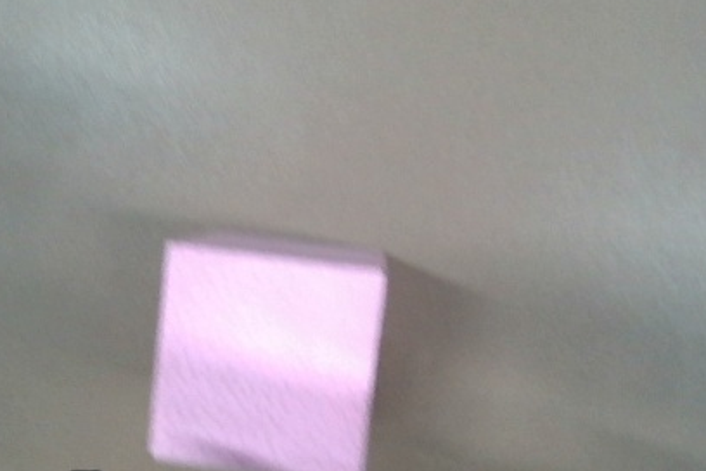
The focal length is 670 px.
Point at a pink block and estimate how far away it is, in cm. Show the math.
Position in the image: (267, 322)
Endpoints: (157, 346), (374, 372)
Span in pixels = √((374 − 157)² + (372 − 346)²) = 219 px
Physical span ≈ 5.9 cm
Depth = focal length × physical span / span in pixels = 670 × 5.9 / 219 = 18.1 cm
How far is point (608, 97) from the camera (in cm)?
22.7
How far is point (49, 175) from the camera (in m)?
0.241
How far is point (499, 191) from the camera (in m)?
0.232
